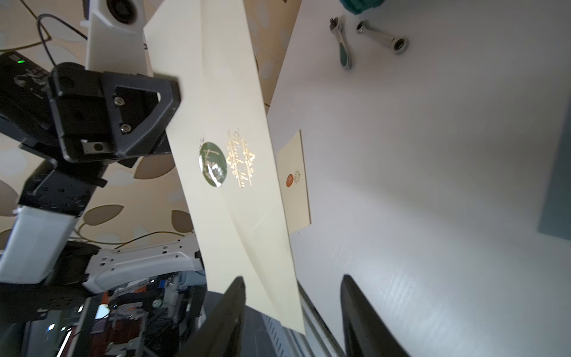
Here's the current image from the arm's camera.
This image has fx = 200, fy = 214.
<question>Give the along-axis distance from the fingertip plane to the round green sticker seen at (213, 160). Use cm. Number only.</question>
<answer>7.2</answer>
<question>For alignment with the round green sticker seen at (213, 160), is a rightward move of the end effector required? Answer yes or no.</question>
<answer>No.</answer>
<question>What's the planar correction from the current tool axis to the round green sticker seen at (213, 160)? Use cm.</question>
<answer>5.8 left; 3.2 up</answer>
